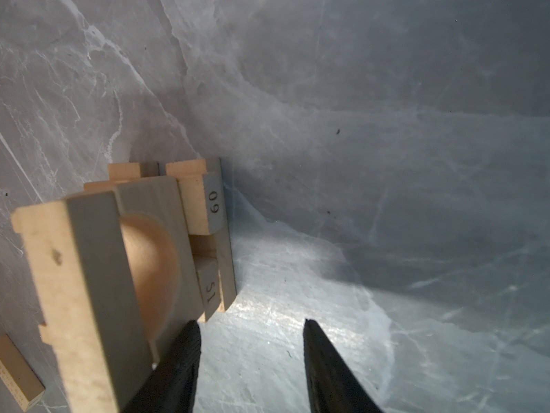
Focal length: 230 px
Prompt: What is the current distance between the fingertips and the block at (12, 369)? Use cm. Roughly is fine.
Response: 31

